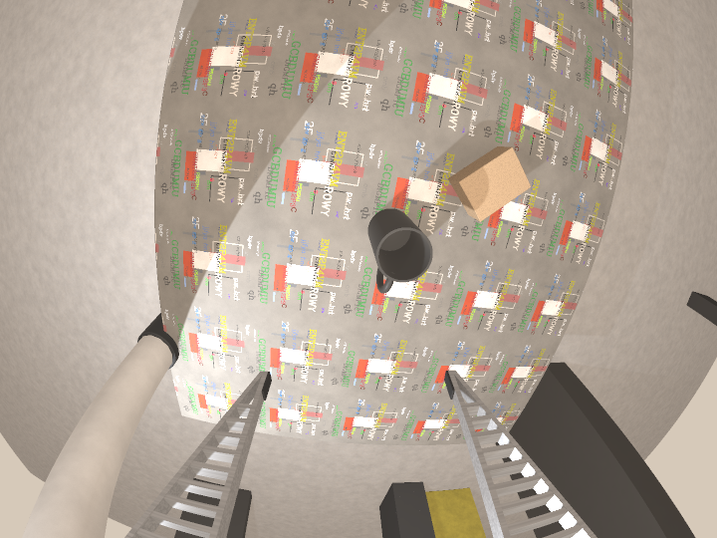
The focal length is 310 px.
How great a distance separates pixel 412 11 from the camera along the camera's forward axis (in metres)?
0.344

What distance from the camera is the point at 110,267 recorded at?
112.9 centimetres

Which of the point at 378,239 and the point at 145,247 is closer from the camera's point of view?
the point at 378,239

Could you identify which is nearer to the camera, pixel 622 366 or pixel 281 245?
pixel 281 245

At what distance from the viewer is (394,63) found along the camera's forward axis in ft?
1.231

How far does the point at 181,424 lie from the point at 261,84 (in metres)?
1.874

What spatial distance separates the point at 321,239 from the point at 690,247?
8.000 ft

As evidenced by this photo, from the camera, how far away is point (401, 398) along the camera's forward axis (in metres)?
0.595

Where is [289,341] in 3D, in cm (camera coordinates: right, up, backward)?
(-12.1, -12.6, -53.0)

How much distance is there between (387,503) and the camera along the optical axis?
69.16 inches

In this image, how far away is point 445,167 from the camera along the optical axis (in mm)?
435

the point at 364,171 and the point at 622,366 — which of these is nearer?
the point at 364,171

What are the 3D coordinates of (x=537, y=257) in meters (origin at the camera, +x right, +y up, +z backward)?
(0.317, 0.020, -0.497)

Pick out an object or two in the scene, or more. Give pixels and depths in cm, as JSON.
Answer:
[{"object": "mug", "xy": [398, 248], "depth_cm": 47.4}, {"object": "box", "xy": [490, 182], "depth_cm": 39.8}]

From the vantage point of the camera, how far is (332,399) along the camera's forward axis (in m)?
0.586

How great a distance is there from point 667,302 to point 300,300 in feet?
7.896

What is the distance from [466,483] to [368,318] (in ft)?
7.195

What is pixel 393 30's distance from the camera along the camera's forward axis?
355mm
